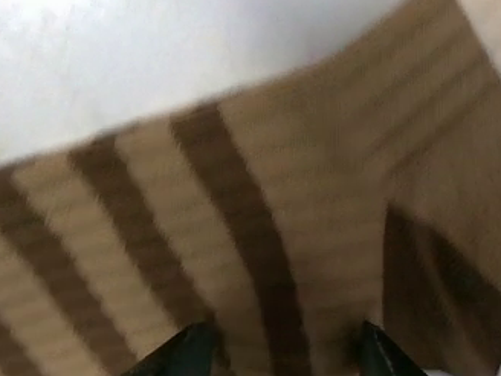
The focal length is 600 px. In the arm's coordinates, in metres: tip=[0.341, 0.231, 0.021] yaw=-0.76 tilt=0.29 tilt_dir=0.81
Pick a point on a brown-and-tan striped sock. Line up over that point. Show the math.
Brown-and-tan striped sock: pixel (452, 184)
Spot straight below the gripper: (282, 335)
Error right in the image ~ 0.036 m
Error up in the image ~ 0.043 m
Image right, in the arm's axes = (cos(yaw), sin(yaw)) = (cos(-0.76), sin(-0.76)) = (0.725, -0.689)
Image up, in the arm's axes = (-sin(yaw), cos(yaw)) = (0.689, 0.725)
Move = error right * image right + error up * image up = 0.036 * (0.725, -0.689) + 0.043 * (0.689, 0.725) = (0.056, 0.006) m
New position = tip + move = (0.341, 0.231) + (0.056, 0.006) = (0.397, 0.237) m
Length of the move = sqrt(0.056**2 + 0.006**2) = 0.056 m
Lined up already (within 0.02 m)? 0.056 >= 0.02, so no
